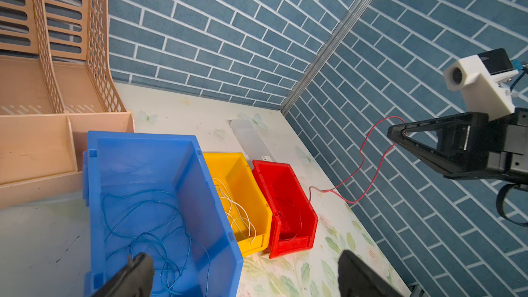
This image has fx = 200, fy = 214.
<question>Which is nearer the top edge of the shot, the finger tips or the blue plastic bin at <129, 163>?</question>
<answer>The blue plastic bin at <129, 163> is nearer the top of the shot than the finger tips.</answer>
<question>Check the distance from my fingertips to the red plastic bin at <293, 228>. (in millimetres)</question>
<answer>Looks like 409 millimetres.</answer>
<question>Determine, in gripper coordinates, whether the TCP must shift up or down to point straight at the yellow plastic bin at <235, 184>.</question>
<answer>In the gripper frame, pointing straight at the yellow plastic bin at <235, 184> requires the gripper to move down.</answer>
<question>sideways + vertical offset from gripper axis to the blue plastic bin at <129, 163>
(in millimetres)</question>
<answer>Aligning the claw with the blue plastic bin at <129, 163> in the gripper's frame takes 177 millimetres to the left and 82 millimetres down.</answer>
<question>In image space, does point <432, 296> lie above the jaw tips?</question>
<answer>No.</answer>
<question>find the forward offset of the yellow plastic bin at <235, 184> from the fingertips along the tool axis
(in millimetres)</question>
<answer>Still 289 millimetres.</answer>
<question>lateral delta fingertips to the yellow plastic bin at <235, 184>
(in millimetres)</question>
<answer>Roughly 18 millimetres to the left for the yellow plastic bin at <235, 184>.</answer>
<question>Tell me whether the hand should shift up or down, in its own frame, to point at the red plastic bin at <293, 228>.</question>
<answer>In the gripper's frame, the vertical direction toward the red plastic bin at <293, 228> is down.</answer>
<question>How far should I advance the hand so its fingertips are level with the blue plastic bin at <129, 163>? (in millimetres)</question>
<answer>Something like 202 millimetres.</answer>
